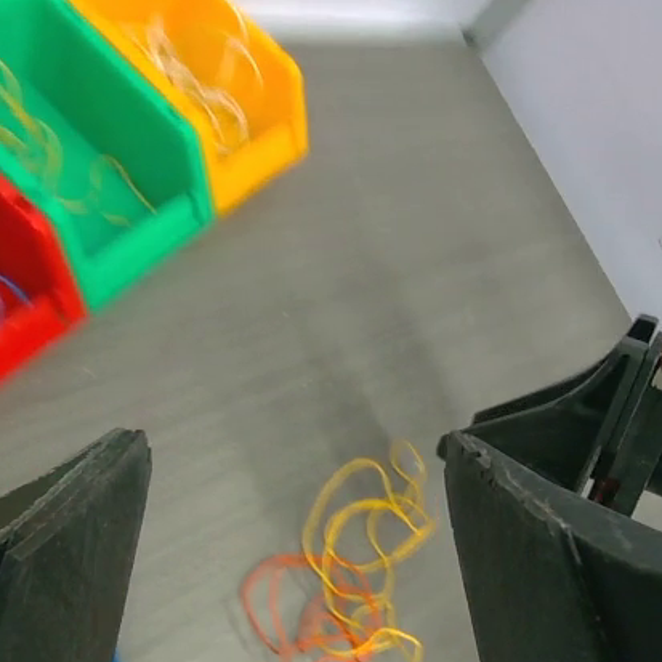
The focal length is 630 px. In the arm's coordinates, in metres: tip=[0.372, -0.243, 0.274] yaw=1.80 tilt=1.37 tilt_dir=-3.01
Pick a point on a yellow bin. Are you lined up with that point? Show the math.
Yellow bin: at (217, 68)
Going straight down, the gripper lands at: (100, 585)
Gap right in the image ≈ 0.024 m
Gap up in the image ≈ 0.373 m
Image right, in the arm's axes = (cos(yaw), sin(yaw)) = (cos(1.80), sin(1.80)) = (-0.227, 0.974)
Image up, in the arm's axes = (-sin(yaw), cos(yaw)) = (-0.974, -0.227)
Move = gap right * image right + gap up * image up = 0.024 * (-0.227, 0.974) + 0.373 * (-0.974, -0.227) = (-0.369, -0.061) m
Goal = tip + move = (0.372, -0.243) + (-0.369, -0.061) = (0.003, -0.304) m
Distance to move = sqrt((-0.369)^2 + (-0.061)^2) = 0.374 m
Lined up (within 0.02 m)? 0.374 >= 0.02, so no
